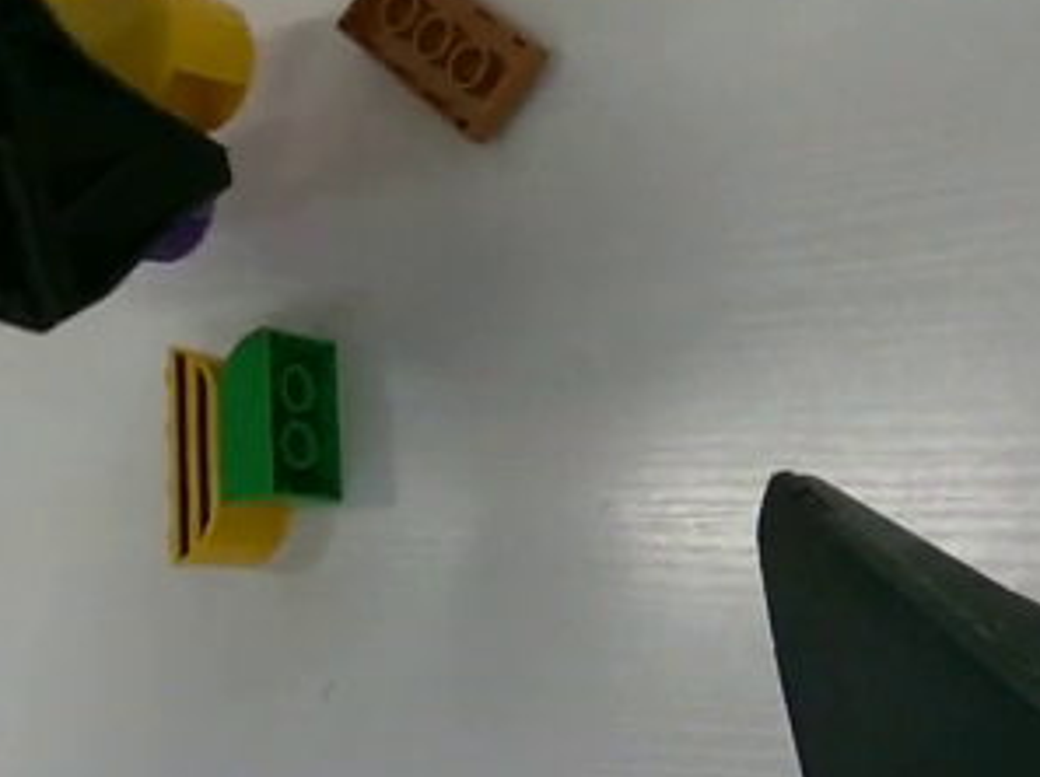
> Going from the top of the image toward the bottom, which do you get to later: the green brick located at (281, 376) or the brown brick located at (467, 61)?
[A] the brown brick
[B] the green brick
B
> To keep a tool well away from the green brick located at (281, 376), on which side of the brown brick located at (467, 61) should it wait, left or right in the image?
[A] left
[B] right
B
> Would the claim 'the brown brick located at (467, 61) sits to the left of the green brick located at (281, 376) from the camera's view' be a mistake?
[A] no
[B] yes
B
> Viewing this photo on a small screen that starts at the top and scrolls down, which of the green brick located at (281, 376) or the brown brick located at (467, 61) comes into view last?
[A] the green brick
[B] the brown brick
A
